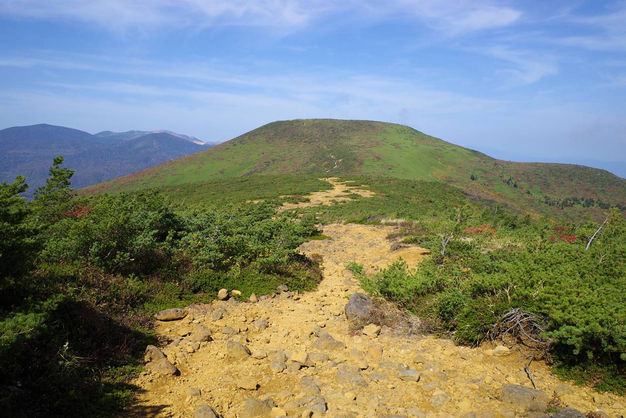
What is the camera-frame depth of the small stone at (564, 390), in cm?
390.8
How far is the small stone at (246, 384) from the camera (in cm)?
422.7
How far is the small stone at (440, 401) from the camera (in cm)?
387.5
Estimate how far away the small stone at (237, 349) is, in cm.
503.5
